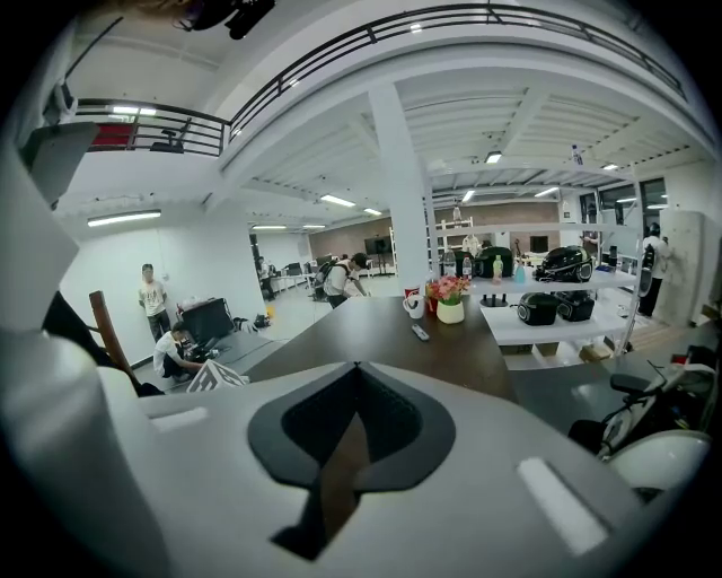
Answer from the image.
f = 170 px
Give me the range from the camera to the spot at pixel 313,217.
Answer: 4.860 metres.
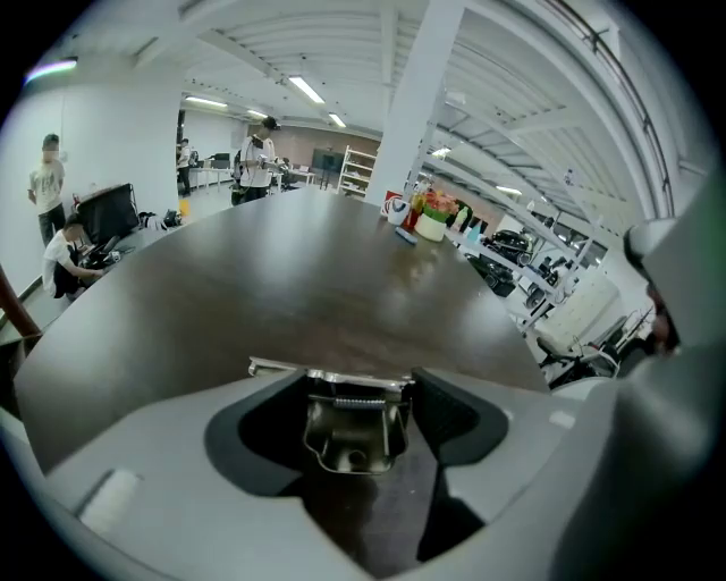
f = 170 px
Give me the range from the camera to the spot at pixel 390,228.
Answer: 0.582 metres.
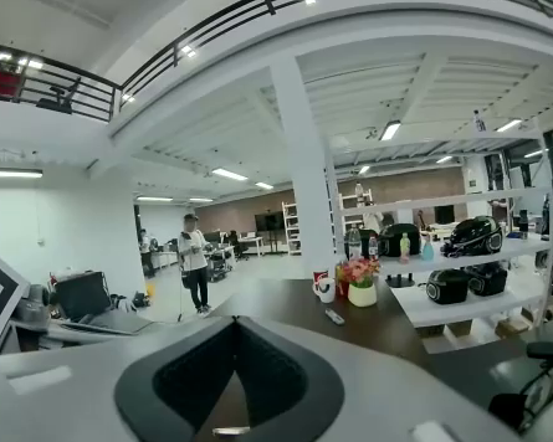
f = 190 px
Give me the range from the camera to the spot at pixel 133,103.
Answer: 1.508 metres.
